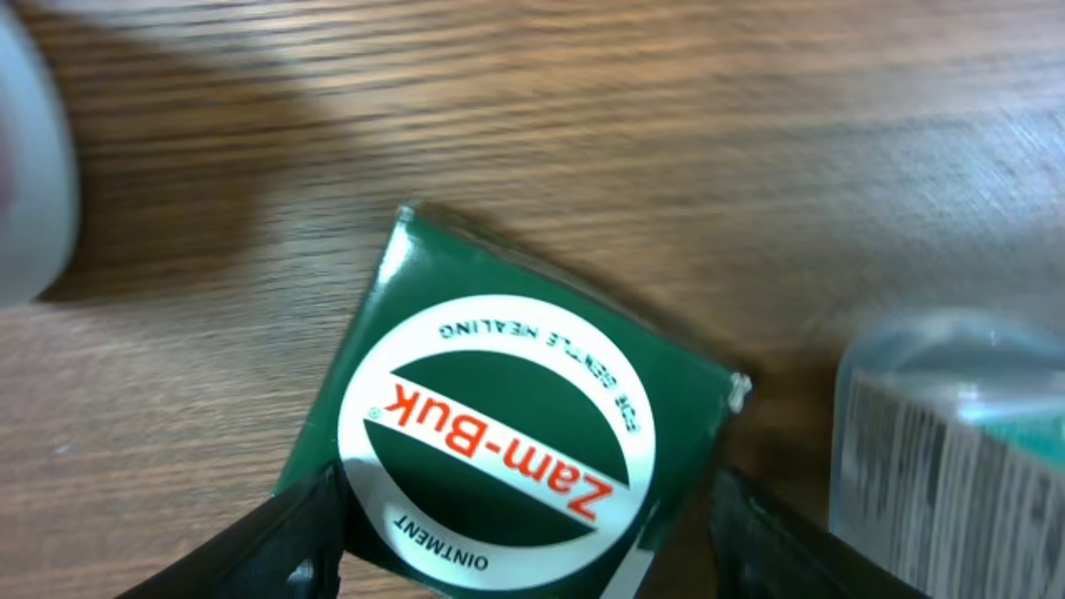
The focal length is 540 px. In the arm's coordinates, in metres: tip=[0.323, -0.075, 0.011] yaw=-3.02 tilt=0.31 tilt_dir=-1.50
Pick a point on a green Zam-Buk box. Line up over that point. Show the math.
Green Zam-Buk box: at (516, 416)
Going straight down, the gripper lands at: (528, 491)
Offset right in the picture: about -0.002 m
Offset up in the picture: about 0.015 m
Picture right, in the arm's axes = (cos(yaw), sin(yaw)) = (cos(-3.02), sin(-3.02)) = (-0.993, -0.121)
Picture up, in the arm's axes = (-sin(yaw), cos(yaw)) = (0.121, -0.993)
Move = offset right * picture right + offset up * picture up = -0.002 * (-0.993, -0.121) + 0.015 * (0.121, -0.993) = (0.004, -0.015) m
Target = tip + move = (0.323, -0.075) + (0.004, -0.015) = (0.327, -0.090) m
Length of the move = sqrt(0.004^2 + (-0.015)^2) = 0.016 m
Lined up already (within 0.02 m)? 0.016 < 0.02, so yes
